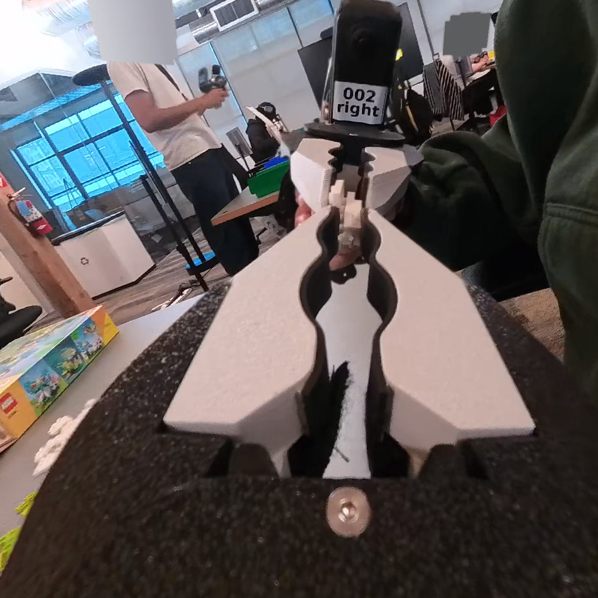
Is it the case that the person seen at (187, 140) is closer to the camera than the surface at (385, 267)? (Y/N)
N
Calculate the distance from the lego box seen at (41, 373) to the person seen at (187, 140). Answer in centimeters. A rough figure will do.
166 centimeters
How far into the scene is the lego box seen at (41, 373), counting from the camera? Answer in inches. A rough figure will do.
24 inches
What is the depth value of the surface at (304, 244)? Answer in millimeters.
109 millimeters
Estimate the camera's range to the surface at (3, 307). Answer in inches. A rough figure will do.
117 inches
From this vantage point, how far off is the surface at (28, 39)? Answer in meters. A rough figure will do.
4.05 meters
